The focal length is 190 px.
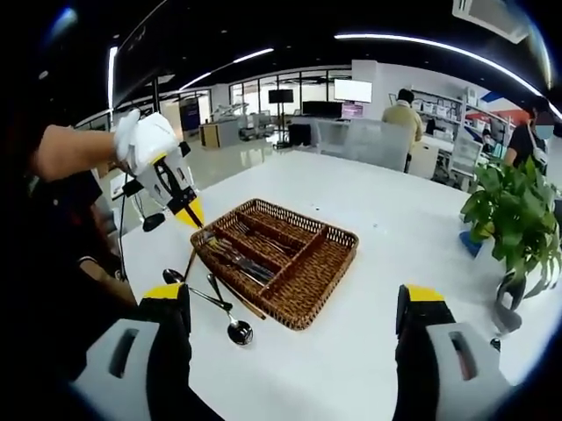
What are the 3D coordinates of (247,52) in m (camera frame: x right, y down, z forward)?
(-1.152, -3.995, 3.526)

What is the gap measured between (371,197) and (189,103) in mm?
7115

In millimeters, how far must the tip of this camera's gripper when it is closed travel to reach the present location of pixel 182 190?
233

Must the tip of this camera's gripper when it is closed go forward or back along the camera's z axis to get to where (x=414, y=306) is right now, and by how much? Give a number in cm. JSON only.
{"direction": "back", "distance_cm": 6.0}

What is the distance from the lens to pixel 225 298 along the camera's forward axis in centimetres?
33.3

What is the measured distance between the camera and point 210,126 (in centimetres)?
467.6

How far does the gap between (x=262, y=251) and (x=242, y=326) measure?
21.1cm

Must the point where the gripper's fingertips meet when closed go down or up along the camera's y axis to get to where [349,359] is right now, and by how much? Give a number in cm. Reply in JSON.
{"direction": "down", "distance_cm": 20.0}

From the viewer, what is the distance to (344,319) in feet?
0.954

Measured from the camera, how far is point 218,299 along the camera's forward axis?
1.071ft

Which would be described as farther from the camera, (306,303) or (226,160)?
(226,160)

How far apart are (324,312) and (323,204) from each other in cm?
39.8

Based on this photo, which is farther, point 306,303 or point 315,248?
point 315,248

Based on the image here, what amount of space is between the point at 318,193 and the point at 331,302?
454 mm

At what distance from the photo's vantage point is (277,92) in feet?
12.619

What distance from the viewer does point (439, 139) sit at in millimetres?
3149

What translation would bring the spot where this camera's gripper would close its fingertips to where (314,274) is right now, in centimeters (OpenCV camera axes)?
(4.0, 9.8, 25.5)

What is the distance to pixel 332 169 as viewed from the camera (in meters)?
0.934

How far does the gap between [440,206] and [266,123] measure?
598.5 centimetres

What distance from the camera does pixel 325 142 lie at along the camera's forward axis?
1.988 m

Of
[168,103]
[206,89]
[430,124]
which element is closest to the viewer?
[430,124]

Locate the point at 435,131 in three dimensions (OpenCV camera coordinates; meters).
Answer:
(3.411, -1.752, 3.163)

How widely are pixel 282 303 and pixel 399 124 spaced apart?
86.57 inches

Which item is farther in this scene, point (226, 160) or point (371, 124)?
point (226, 160)

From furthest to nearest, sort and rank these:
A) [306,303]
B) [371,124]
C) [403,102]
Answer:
[403,102] → [371,124] → [306,303]

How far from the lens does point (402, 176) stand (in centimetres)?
87.0

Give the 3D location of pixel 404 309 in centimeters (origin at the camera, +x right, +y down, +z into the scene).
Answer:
(6.0, 5.5, 7.3)
